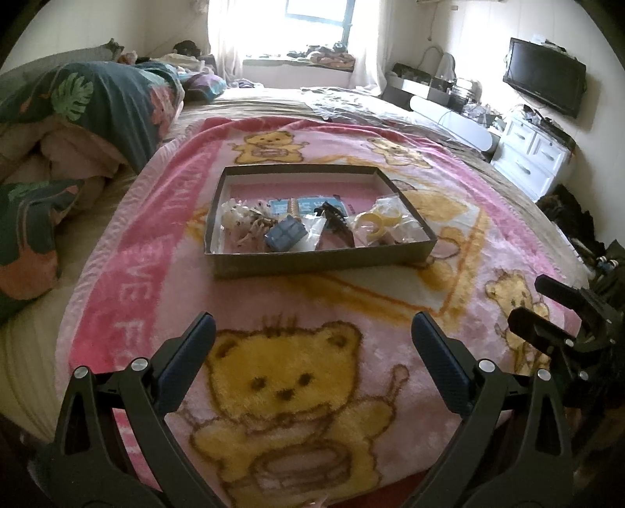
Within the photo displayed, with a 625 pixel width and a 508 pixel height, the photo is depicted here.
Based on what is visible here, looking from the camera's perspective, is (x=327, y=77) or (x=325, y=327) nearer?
(x=325, y=327)

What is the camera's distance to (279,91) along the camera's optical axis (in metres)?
1.332

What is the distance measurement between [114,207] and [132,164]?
0.095 meters

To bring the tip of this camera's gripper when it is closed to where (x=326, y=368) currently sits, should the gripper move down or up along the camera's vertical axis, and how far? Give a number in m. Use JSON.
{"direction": "down", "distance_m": 0.074}

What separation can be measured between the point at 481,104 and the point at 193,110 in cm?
235.4

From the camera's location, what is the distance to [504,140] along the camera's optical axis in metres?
1.209

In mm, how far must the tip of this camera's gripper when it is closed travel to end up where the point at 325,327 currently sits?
115

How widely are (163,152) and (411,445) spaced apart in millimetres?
654

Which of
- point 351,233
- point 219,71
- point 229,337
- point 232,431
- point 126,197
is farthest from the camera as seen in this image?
point 219,71

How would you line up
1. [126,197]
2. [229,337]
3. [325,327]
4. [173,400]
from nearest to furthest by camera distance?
[173,400] < [229,337] < [325,327] < [126,197]

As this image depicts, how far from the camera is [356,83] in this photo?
2379 millimetres

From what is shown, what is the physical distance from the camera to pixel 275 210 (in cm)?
37.1

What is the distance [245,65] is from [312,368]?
2.964 m

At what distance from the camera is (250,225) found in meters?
0.300

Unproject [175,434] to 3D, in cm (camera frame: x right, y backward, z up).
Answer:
(-11.8, -13.6, -16.1)

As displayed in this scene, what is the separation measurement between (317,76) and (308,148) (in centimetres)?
249.7

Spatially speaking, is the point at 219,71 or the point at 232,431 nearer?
the point at 232,431

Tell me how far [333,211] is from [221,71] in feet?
8.399

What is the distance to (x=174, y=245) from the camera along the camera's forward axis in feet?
0.978

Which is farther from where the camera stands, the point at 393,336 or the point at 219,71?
the point at 219,71

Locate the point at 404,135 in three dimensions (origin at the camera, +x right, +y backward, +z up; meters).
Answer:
(0.363, -0.823, 0.450)

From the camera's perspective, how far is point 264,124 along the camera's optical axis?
0.663m

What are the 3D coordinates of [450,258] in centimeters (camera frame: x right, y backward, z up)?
(22.1, -34.1, -1.5)

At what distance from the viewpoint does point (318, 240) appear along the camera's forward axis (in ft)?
0.981

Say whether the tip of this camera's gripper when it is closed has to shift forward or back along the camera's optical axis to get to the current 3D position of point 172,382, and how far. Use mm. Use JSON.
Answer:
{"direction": "back", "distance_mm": 64}

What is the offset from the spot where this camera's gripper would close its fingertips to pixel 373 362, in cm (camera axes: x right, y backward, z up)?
(5.9, -7.6, -7.3)

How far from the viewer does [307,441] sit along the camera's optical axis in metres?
0.153
